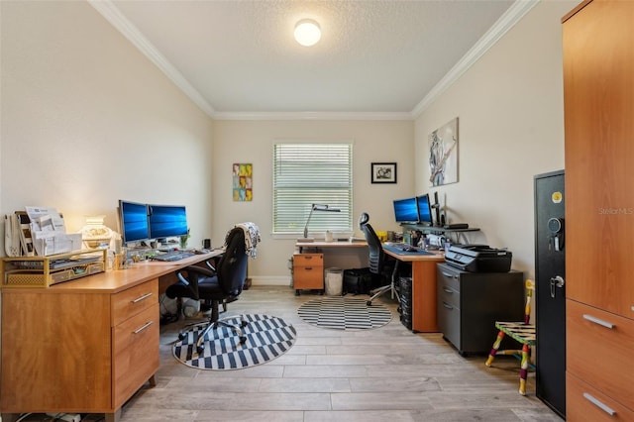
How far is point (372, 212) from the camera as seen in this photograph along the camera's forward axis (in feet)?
14.0

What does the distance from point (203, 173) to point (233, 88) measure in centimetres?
130

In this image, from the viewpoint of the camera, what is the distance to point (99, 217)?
74.4 inches

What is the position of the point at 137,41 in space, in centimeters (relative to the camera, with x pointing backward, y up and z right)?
(-236, 154, -162)

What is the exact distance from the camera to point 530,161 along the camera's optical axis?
1966mm

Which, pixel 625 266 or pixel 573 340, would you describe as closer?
pixel 625 266

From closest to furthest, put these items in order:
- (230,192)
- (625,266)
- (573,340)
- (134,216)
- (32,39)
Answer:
(625,266), (573,340), (32,39), (134,216), (230,192)

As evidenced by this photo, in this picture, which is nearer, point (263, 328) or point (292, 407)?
point (292, 407)

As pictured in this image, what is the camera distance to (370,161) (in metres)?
4.27

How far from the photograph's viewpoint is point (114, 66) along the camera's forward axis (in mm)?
2148

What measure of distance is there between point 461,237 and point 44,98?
11.9 ft

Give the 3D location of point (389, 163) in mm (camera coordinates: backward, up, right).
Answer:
(-4262, 769, 1189)

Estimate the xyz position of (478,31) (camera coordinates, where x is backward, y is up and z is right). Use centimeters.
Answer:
(-231, 160, 144)

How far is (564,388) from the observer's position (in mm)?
1435

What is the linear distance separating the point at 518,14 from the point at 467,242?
1990mm

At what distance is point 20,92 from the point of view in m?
1.47

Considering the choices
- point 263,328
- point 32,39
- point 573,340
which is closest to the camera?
point 573,340

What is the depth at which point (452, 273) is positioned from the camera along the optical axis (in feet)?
7.21

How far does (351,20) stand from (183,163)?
248 centimetres

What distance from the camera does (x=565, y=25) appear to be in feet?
4.16

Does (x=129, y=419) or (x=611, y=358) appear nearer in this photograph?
(x=611, y=358)

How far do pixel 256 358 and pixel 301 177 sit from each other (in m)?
2.81

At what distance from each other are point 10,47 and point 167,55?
1443mm
